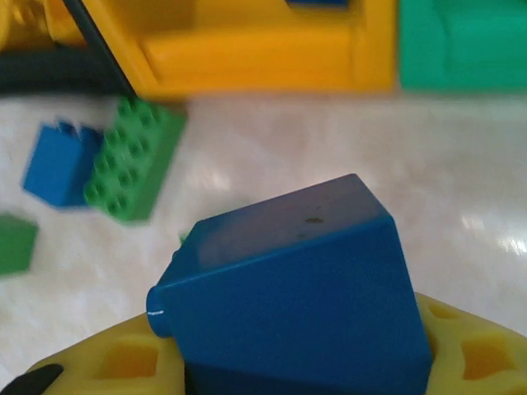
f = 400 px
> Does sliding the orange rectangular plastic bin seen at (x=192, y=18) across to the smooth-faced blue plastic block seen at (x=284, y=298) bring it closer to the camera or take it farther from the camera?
Closer.
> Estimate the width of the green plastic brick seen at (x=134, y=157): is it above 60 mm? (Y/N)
N.
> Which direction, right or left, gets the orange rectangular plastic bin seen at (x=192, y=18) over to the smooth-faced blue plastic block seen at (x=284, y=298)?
Right.
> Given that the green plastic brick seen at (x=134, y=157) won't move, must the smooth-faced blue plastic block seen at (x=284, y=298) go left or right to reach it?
Left.
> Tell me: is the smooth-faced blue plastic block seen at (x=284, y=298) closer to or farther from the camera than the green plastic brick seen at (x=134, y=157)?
Closer.
